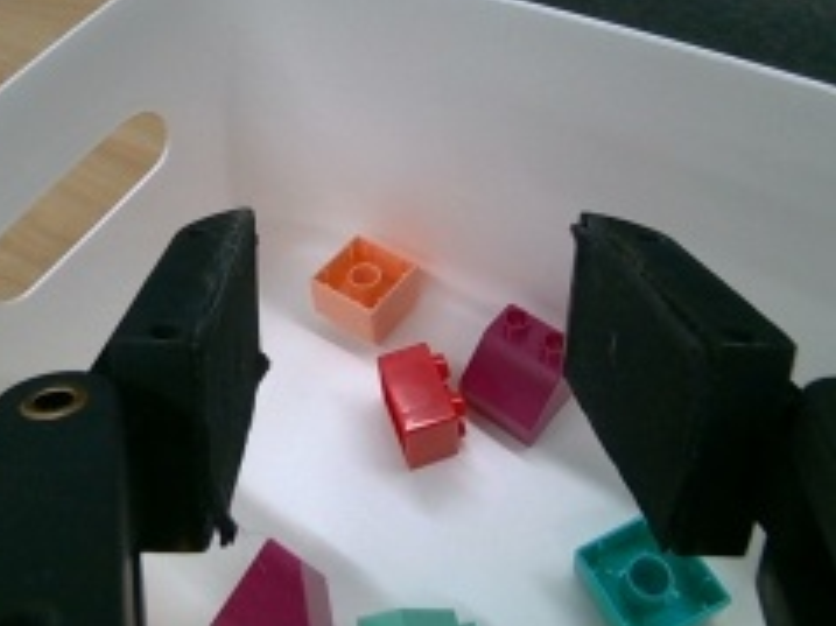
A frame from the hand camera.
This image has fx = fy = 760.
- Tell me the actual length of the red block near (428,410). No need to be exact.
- 4 centimeters.
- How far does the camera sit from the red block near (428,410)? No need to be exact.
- 26 centimeters.
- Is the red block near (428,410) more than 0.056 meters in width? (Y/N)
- N.
